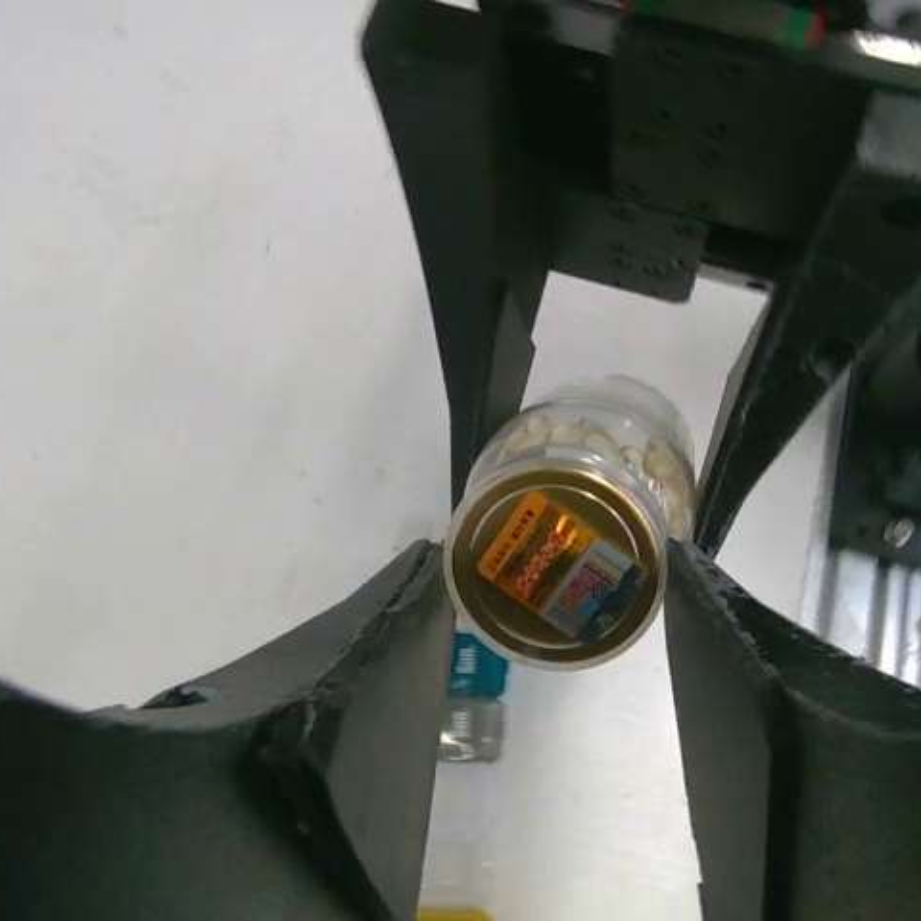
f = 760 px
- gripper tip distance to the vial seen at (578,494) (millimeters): 25
